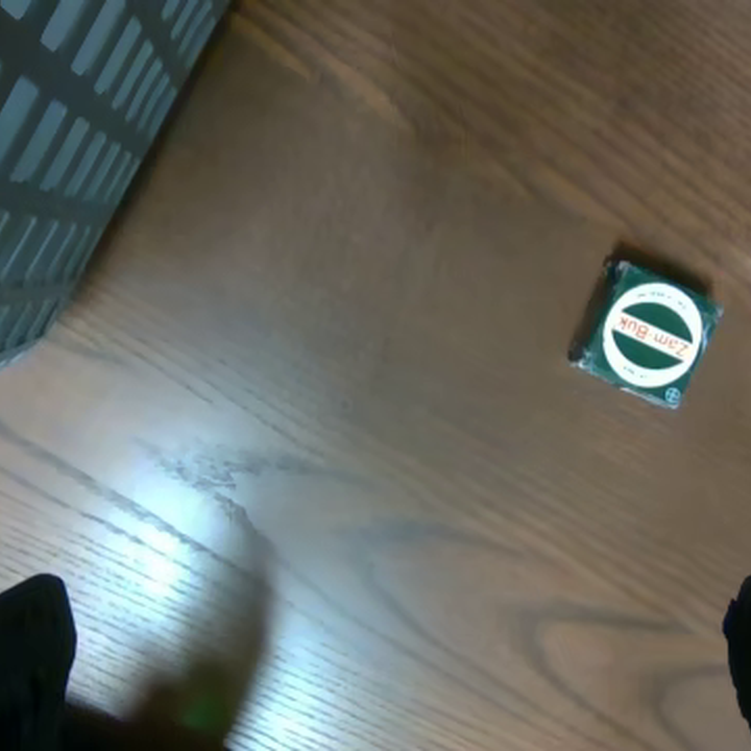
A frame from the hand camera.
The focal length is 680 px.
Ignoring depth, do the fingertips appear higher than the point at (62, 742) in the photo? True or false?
True
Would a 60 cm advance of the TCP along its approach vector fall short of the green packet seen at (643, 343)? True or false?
False
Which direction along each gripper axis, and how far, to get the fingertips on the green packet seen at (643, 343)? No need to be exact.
Right by 13 cm, then down by 7 cm, then forward by 26 cm
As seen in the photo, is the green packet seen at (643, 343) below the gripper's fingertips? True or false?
False
